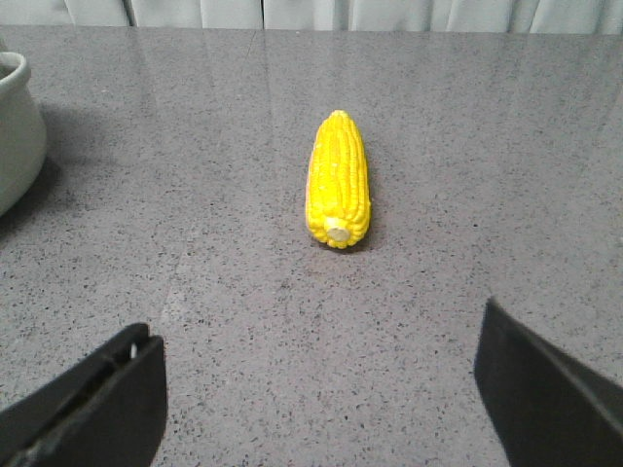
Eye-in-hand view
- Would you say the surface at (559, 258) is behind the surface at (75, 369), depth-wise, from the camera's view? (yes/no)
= Yes.
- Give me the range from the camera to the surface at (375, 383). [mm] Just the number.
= 297
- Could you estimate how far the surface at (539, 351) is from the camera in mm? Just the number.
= 91
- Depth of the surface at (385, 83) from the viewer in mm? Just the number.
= 588
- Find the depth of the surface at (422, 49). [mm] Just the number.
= 660
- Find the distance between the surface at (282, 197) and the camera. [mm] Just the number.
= 428
